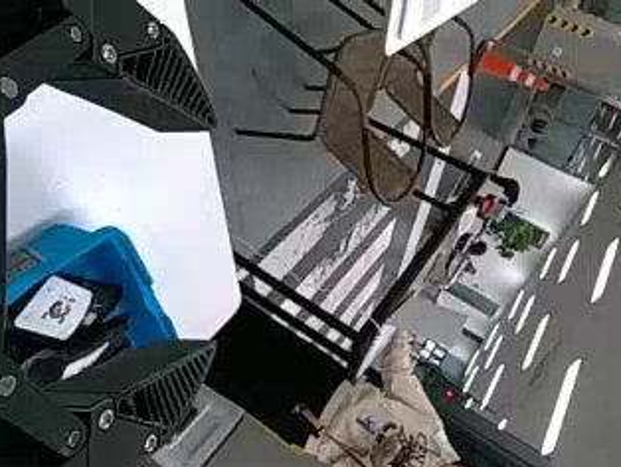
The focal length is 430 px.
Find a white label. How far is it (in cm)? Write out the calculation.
Position in the image: (52, 315)
Edges: (44, 334), (64, 282)
Apparent size = √((64 - 44)² + (334 - 282)²) = 56 px
True size ≈ 6.0 cm
Distance = focal length · true size / apparent size = 430 · 6.0 / 56 = 46.1 cm
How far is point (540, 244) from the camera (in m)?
9.412
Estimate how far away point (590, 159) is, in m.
9.396
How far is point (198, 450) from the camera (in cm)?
229.9
